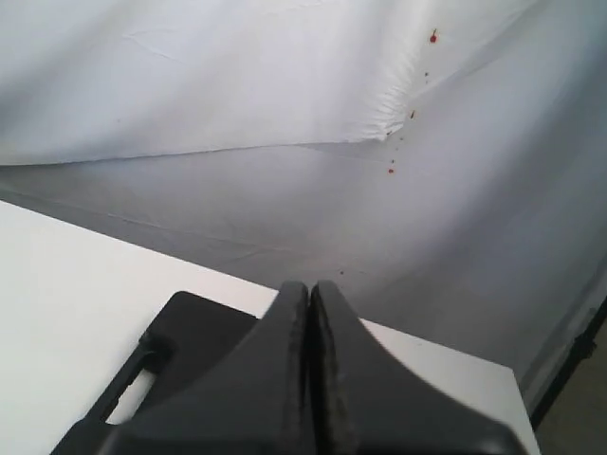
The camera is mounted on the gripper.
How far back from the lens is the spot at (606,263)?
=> approx. 914 millimetres
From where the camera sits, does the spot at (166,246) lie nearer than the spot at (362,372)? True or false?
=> false
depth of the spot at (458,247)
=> approx. 947 millimetres
